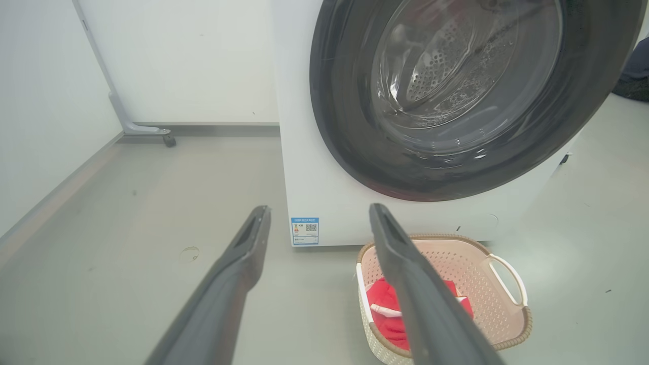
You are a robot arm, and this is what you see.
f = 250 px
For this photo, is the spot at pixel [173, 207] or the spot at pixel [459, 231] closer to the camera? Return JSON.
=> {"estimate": "spot at pixel [459, 231]"}
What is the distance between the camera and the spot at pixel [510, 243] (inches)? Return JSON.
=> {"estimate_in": 29.4}
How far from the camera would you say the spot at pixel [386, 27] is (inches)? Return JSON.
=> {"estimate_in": 13.8}
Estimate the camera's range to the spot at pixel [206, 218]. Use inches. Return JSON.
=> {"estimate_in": 31.7}
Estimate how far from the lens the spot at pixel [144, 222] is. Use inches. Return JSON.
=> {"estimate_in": 30.9}
